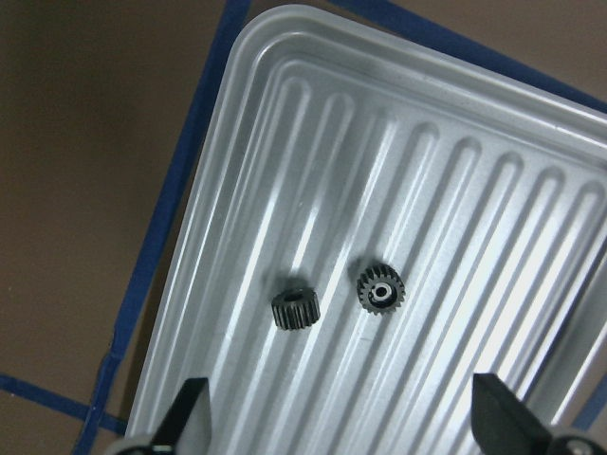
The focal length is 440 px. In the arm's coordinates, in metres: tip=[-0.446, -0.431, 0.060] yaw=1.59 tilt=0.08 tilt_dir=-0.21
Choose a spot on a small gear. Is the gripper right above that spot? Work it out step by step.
Small gear: at (380, 286)
Spot straight below the gripper: (331, 321)
Offset right in the image ≈ 0.023 m
Offset up in the image ≈ 0.021 m
Image right, in the arm's axes = (cos(yaw), sin(yaw)) = (cos(1.59), sin(1.59)) = (-0.019, 1.000)
Image up, in the arm's axes = (-sin(yaw), cos(yaw)) = (-1.000, -0.019)
Move = offset right × image right + offset up × image up = 0.023 × (-0.019, 1.000) + 0.021 × (-1.000, -0.019) = (-0.021, 0.023) m
Goal = tip + move = (-0.446, -0.431) + (-0.021, 0.023) = (-0.467, -0.408) m
Length of the move = √((-0.021)² + 0.023²) = 0.031 m
Lined up (within 0.02 m)? 0.031 ≥ 0.02, so no
